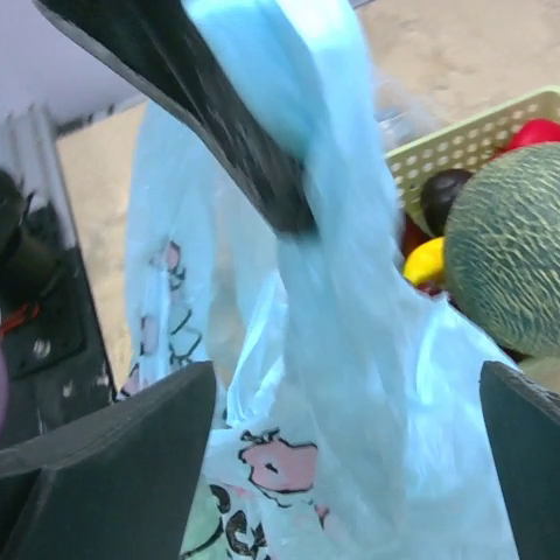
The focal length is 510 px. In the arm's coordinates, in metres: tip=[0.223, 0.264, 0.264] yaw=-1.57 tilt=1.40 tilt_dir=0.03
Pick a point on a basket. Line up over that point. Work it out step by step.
Basket: pixel (460, 146)
Where the gripper would land: (348, 376)
Gap right in the image ~ 0.070 m
Gap up in the image ~ 0.284 m
Image right, in the arm's axes = (cos(yaw), sin(yaw)) = (cos(-1.57), sin(-1.57)) = (0.001, -1.000)
Image up, in the arm's axes = (-sin(yaw), cos(yaw)) = (1.000, 0.001)
Move = gap right * image right + gap up * image up = 0.070 * (0.001, -1.000) + 0.284 * (1.000, 0.001) = (0.284, -0.070) m
New position = tip + move = (0.223, 0.264) + (0.284, -0.070) = (0.507, 0.194) m
Length of the move = sqrt(0.284**2 + (-0.070)**2) = 0.292 m
Lined up before moving (within 0.02 m)? 0.292 >= 0.02, so no
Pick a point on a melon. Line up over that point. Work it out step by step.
Melon: pixel (557, 259)
Where the gripper would land: (348, 376)
Gap right in the image ~ 0.088 m
Gap up in the image ~ 0.081 m
Image right, in the arm's axes = (cos(yaw), sin(yaw)) = (cos(-1.57), sin(-1.57)) = (0.001, -1.000)
Image up, in the arm's axes = (-sin(yaw), cos(yaw)) = (1.000, 0.001)
Move = gap right * image right + gap up * image up = 0.088 * (0.001, -1.000) + 0.081 * (1.000, 0.001) = (0.081, -0.088) m
New position = tip + move = (0.223, 0.264) + (0.081, -0.088) = (0.304, 0.176) m
Length of the move = sqrt(0.081**2 + (-0.088)**2) = 0.120 m
Lined up before moving (within 0.02 m)? 0.120 >= 0.02, so no
